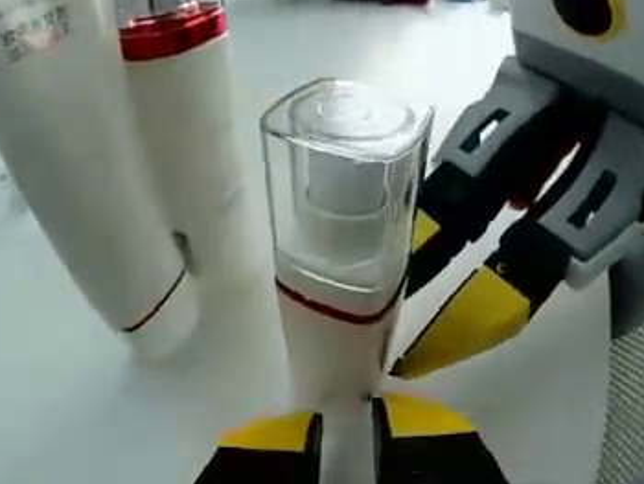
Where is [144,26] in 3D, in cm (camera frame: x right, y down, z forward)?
(-5.8, -6.9, 10.2)

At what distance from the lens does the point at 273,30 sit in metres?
0.58

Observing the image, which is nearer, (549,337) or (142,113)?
(142,113)

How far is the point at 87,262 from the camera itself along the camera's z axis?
110 mm

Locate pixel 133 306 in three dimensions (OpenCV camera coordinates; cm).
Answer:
(-6.9, 2.4, 13.0)

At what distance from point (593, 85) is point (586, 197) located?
0.143 ft

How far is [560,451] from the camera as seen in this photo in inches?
4.84

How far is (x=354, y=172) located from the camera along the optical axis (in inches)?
2.37

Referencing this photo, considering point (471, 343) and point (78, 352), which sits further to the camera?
point (78, 352)

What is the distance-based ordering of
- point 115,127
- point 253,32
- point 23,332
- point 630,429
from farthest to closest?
1. point 253,32
2. point 23,332
3. point 630,429
4. point 115,127

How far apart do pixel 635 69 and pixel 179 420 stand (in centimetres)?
21.1

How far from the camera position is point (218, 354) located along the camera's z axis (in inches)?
6.48

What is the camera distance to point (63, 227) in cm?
9.9

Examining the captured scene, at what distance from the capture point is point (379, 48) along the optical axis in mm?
492

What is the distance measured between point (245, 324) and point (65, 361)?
0.10m

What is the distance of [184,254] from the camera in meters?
0.16

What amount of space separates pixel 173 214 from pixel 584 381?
197 mm

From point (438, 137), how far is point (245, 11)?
2.119ft

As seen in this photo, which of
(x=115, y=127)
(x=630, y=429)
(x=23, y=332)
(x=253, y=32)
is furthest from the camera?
(x=253, y=32)

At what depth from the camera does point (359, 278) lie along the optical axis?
0.08 meters

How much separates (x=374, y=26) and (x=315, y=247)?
0.66m

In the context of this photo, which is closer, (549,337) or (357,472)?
(357,472)

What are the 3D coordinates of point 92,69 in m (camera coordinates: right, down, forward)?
(-0.065, -0.048, 0.088)
